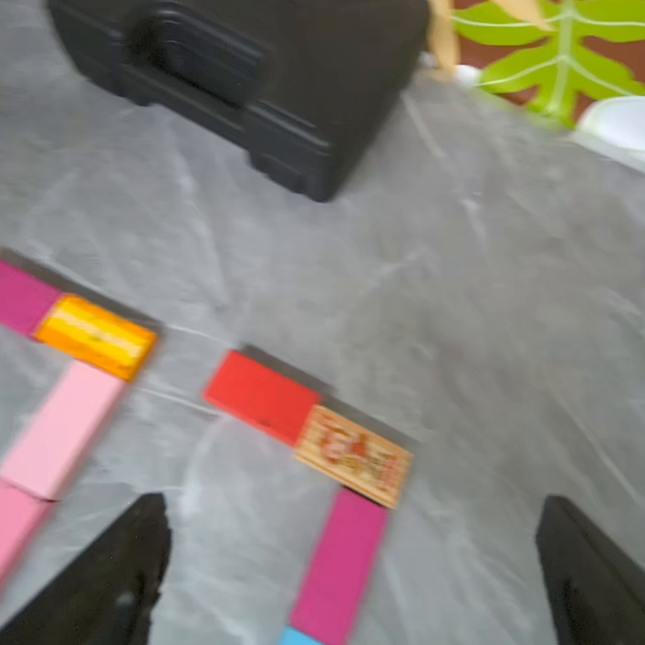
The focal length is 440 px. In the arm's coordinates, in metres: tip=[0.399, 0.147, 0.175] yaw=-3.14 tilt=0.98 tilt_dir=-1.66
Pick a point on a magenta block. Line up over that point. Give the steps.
Magenta block: pixel (330, 594)
Spot straight below the gripper: (315, 530)
Offset right in the image ≈ 0.008 m
Offset up in the image ≈ -0.026 m
Image right, in the arm's axes = (cos(yaw), sin(yaw)) = (cos(-3.14), sin(-3.14)) = (-1.000, -0.002)
Image up, in the arm's axes = (-sin(yaw), cos(yaw)) = (0.002, -1.000)
Move = offset right × image right + offset up × image up = 0.008 × (-1.000, -0.002) + (-0.026) × (0.002, -1.000) = (-0.008, 0.026) m
Target = tip + move = (0.399, 0.147) + (-0.008, 0.026) = (0.391, 0.173) m
Distance to move = √((-0.008)² + 0.026²) = 0.027 m
Lined up already (within 0.02 m)? 0.027 ≥ 0.02, so no
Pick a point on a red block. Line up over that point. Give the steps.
Red block: pixel (257, 395)
Spot straight below the gripper: (315, 530)
Offset right in the image ≈ -0.038 m
Offset up in the image ≈ 0.062 m
Image right, in the arm's axes = (cos(yaw), sin(yaw)) = (cos(-3.14), sin(-3.14)) = (-1.000, -0.002)
Image up, in the arm's axes = (-sin(yaw), cos(yaw)) = (0.002, -1.000)
Move = offset right × image right + offset up × image up = -0.038 × (-1.000, -0.002) + 0.062 × (0.002, -1.000) = (0.038, -0.062) m
Target = tip + move = (0.399, 0.147) + (0.038, -0.062) = (0.437, 0.085) m
Distance to move = √(0.038² + (-0.062)²) = 0.073 m
Lined up already (within 0.02 m)? 0.073 ≥ 0.02, so no
